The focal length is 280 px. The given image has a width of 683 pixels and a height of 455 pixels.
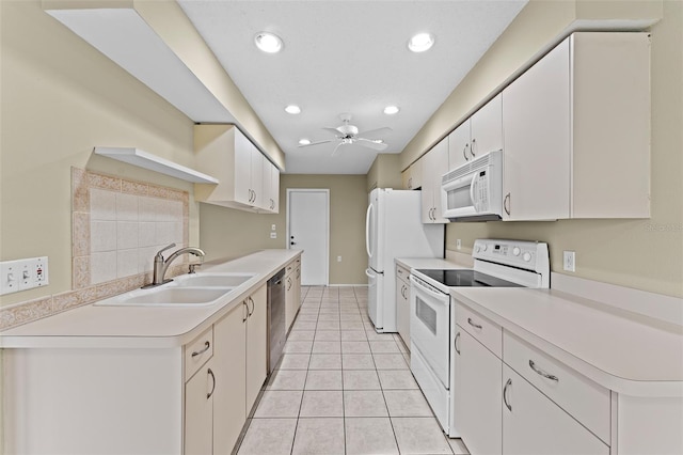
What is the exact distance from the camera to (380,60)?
199 cm

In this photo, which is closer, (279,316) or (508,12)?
(508,12)

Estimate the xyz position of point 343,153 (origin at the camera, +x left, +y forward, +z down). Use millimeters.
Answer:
(-25, 4434, -1155)

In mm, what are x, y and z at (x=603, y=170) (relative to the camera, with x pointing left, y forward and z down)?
(-1132, 1229, -247)

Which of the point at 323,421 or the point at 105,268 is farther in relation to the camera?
the point at 323,421

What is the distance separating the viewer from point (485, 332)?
139cm

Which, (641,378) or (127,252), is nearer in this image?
(641,378)

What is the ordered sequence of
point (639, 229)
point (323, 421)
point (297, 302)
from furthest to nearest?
1. point (297, 302)
2. point (323, 421)
3. point (639, 229)

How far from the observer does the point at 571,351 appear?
88 cm

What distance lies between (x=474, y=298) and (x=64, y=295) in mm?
1936

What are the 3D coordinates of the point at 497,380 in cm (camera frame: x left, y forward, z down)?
(-70, 128, 69)

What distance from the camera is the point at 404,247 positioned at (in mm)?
3477

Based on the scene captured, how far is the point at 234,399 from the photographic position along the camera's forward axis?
154cm

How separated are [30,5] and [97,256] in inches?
42.1

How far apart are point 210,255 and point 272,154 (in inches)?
124

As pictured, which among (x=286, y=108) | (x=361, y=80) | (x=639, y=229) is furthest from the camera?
(x=286, y=108)

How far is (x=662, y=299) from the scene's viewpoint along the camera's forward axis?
1141 mm

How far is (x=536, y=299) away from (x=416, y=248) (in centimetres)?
201

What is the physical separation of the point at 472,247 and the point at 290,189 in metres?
4.16

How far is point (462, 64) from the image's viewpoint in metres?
2.03

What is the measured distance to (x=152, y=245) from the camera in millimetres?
1893

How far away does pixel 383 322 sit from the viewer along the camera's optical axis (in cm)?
350

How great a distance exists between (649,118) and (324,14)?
160 cm
